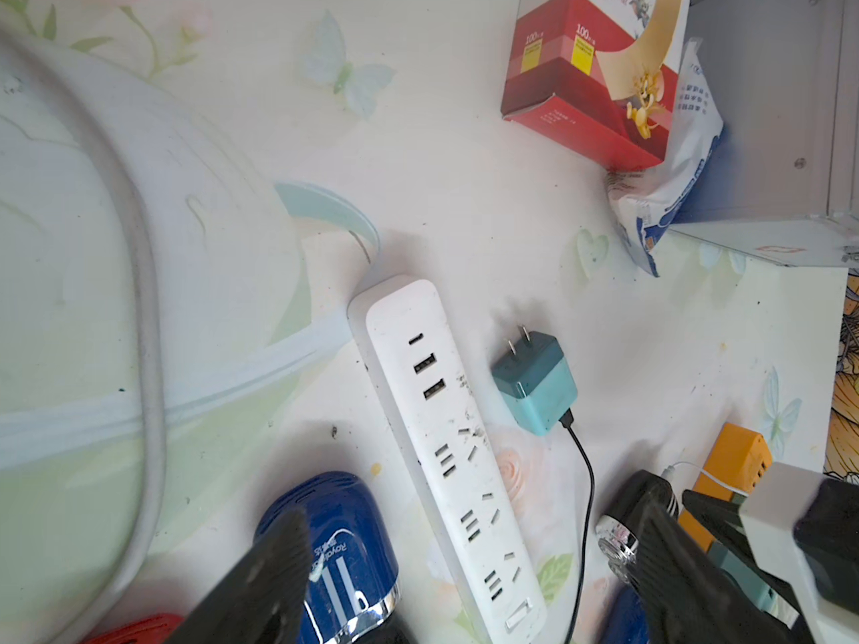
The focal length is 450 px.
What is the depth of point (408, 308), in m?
0.216
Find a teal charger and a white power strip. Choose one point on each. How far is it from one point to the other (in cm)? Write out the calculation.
Teal charger: at (530, 373), depth: about 26.8 cm
White power strip: at (396, 312), depth: about 21.3 cm
Gap in the image plane: about 7.9 cm
Depth gap = 26.8 - 21.3 = 5.5 cm
Total distance = sqrt(gap in the image plane^2 + depth gap^2) = sqrt(7.9^2 + 5.5^2) = 9.6 cm
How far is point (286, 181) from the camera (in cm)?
20.6
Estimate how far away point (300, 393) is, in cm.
21.4
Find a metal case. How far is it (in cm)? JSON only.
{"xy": [851, 48], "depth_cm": 25.4}
